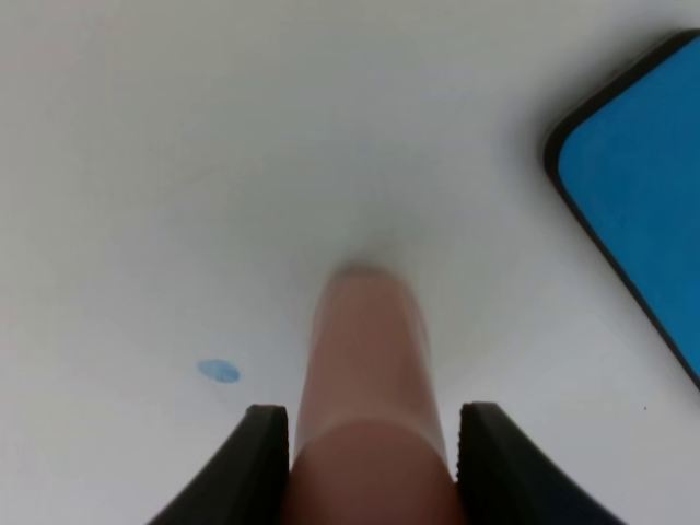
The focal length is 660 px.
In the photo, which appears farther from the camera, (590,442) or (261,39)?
(590,442)

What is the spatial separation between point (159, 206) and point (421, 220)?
62mm

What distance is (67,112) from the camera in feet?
0.492

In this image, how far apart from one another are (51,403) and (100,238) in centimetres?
4.5

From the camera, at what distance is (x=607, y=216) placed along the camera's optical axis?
0.158 m

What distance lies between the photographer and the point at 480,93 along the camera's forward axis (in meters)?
0.152

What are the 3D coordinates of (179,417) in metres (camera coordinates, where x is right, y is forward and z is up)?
(-0.043, 0.171, -0.040)

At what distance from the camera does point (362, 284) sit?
0.529 feet

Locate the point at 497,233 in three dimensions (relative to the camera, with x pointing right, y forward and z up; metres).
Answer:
(0.036, 0.163, 0.006)

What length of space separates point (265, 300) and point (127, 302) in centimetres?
3.3

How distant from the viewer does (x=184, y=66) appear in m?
0.146

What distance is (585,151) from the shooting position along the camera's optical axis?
0.501 feet

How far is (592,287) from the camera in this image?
16.8 cm

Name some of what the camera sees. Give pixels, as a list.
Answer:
- bottle (366, 360)

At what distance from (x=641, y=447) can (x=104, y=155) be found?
0.518ft

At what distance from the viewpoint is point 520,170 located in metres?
0.158
